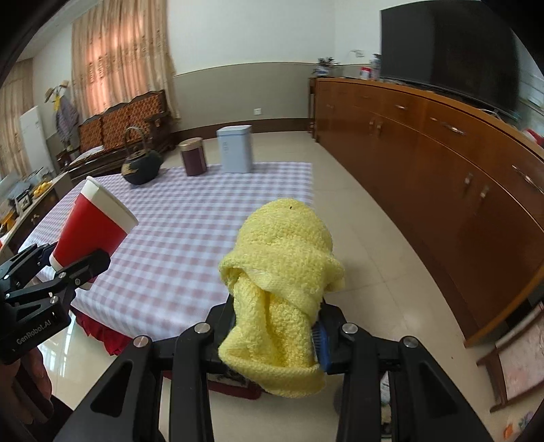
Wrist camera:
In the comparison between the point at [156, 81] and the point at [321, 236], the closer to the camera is the point at [321, 236].
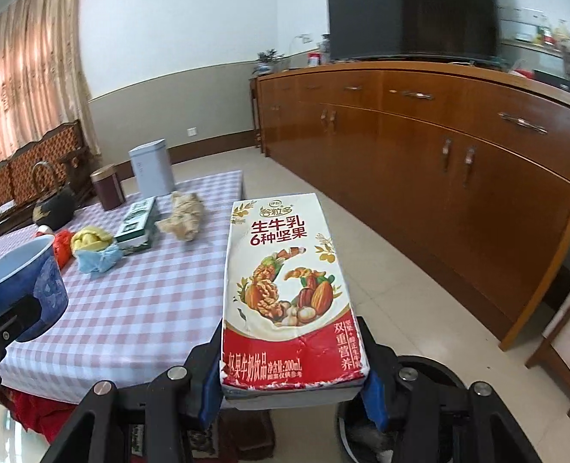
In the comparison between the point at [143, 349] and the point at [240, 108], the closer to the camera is the point at [143, 349].
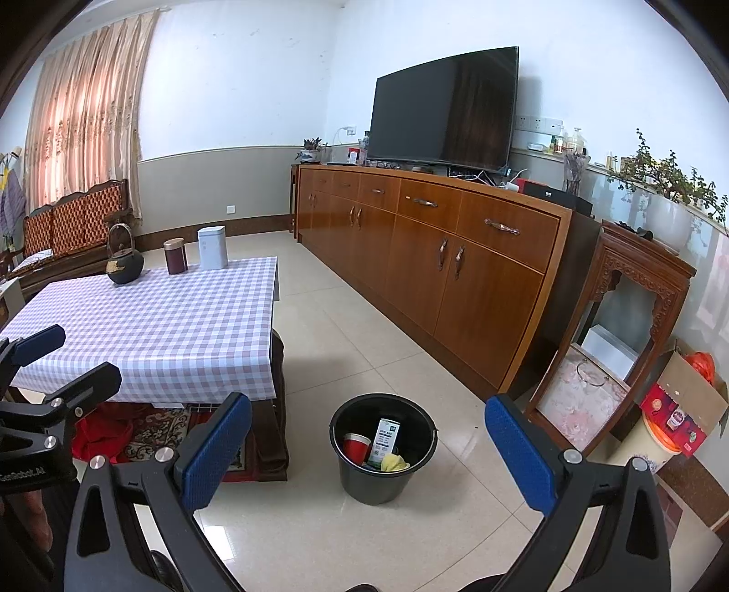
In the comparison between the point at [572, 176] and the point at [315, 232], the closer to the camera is the point at [572, 176].
